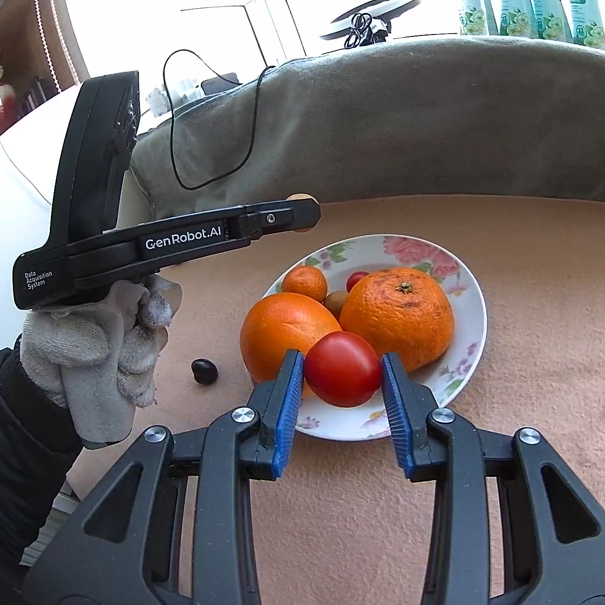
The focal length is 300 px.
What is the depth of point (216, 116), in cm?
30.8
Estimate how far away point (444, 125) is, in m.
0.247
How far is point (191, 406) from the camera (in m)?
0.223
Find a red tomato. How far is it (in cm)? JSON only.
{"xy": [343, 372], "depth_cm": 11.1}
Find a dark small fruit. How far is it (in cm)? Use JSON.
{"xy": [205, 370], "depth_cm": 23.3}
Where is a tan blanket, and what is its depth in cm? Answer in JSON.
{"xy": [591, 320], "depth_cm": 16.9}
